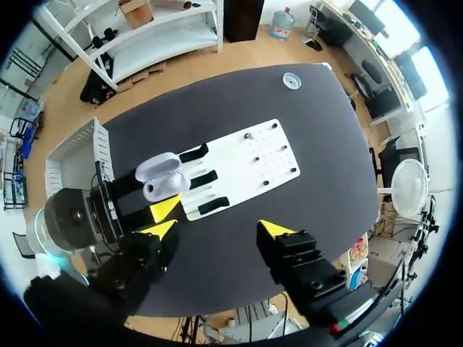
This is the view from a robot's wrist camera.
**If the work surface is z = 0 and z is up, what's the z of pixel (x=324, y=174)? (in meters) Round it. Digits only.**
0.00

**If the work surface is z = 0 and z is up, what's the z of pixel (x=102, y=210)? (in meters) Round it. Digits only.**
0.21

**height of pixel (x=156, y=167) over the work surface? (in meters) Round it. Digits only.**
0.22

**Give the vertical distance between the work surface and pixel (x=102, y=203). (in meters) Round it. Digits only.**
0.21

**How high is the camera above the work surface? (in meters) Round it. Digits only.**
0.36

